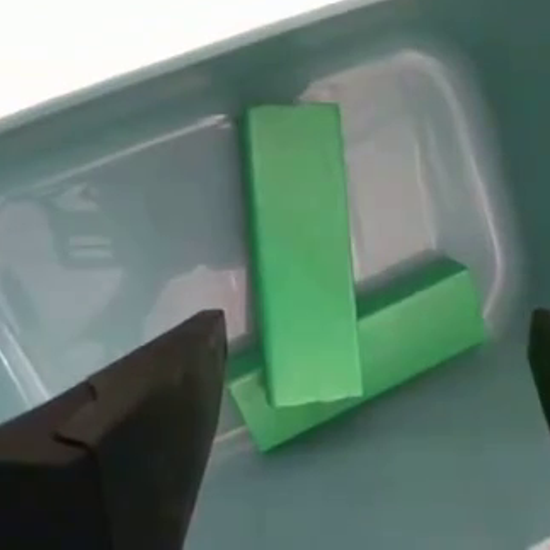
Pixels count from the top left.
Question: How long is the green block at pixel <295, 167> from one end to the other?
Answer: 9.2 cm.

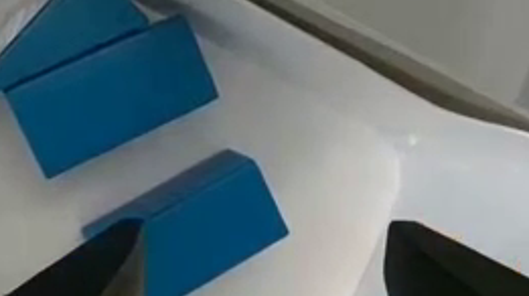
Question: How long is the blue block at pixel <136, 84> from one end to the other?
Answer: 6.0 cm.

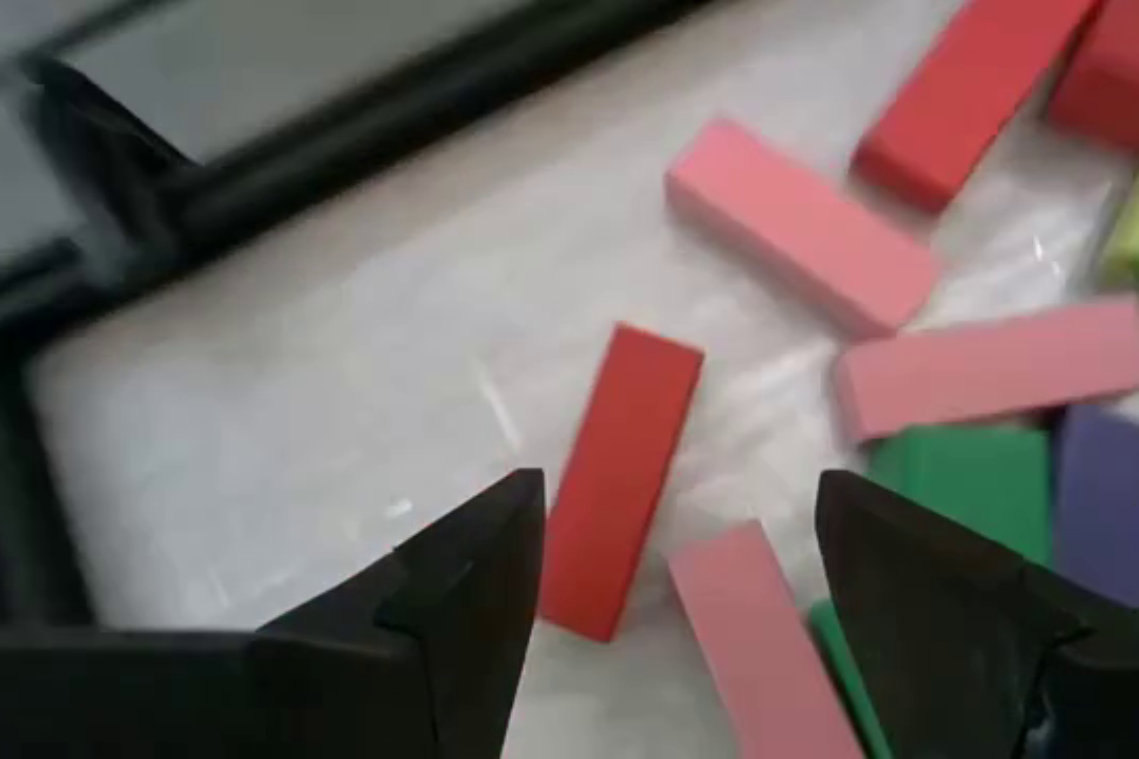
Question: How long is the pink bar block at pixel <749, 192> from one end to the other?
Answer: 7.1 cm.

